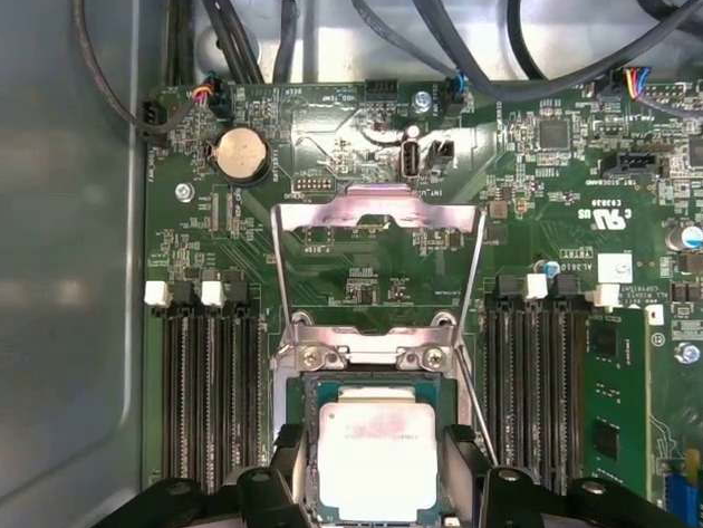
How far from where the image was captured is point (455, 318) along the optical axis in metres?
0.17

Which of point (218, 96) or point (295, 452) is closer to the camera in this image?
point (295, 452)

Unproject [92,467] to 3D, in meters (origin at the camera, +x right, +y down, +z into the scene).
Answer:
(-0.086, 0.067, 0.144)

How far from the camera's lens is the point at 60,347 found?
5.14 inches

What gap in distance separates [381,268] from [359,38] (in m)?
0.10

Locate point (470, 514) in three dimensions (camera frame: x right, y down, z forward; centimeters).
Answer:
(3.0, 6.4, 11.2)

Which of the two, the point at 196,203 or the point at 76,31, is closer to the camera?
the point at 76,31

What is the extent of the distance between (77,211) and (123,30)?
0.07 meters

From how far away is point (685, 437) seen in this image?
0.544 ft

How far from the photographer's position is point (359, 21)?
0.19 meters

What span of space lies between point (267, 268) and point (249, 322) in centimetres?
2.2

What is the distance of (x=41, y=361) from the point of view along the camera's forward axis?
0.403 ft

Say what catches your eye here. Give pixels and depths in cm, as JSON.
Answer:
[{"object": "motherboard", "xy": [331, 142], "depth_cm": 17.6}, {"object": "cpu cover", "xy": [377, 211], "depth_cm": 17.1}]

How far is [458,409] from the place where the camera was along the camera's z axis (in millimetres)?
167

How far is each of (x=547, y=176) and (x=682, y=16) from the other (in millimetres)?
70

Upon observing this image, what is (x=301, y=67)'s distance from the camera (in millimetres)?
193

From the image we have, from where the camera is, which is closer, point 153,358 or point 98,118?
point 98,118

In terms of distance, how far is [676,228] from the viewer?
0.17 m
